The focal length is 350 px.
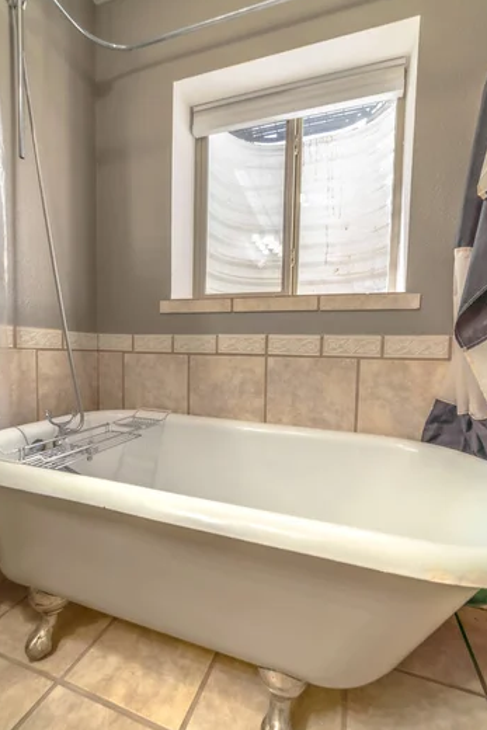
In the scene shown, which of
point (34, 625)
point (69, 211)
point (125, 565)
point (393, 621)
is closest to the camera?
point (393, 621)

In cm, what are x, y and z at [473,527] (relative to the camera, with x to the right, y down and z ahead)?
(45, 32, 69)

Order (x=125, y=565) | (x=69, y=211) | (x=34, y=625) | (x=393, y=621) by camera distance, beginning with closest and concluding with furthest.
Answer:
(x=393, y=621), (x=125, y=565), (x=34, y=625), (x=69, y=211)

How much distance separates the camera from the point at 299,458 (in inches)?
43.1

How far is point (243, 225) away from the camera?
5.24ft

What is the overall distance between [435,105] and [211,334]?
100 cm

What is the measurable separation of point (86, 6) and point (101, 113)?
0.39 metres

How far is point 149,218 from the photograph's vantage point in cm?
142

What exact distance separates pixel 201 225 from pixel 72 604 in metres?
1.50

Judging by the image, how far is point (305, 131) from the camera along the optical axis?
1.51 meters

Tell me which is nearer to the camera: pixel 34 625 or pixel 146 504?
pixel 146 504

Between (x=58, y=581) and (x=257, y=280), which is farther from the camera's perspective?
(x=257, y=280)

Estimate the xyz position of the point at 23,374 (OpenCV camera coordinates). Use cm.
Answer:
(-73, 3, 116)

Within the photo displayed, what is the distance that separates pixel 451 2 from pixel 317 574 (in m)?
1.55

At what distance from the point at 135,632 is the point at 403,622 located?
0.73 metres

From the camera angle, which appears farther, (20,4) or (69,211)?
(69,211)

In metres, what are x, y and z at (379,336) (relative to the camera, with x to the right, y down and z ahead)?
(0.44, -0.09, 1.16)

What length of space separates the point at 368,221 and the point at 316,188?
26 centimetres

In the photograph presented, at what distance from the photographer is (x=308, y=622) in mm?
571

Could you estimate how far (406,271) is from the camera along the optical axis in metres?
1.15

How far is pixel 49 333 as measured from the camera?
1259 millimetres

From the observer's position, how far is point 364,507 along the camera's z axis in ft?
3.31

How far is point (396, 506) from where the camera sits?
96 cm
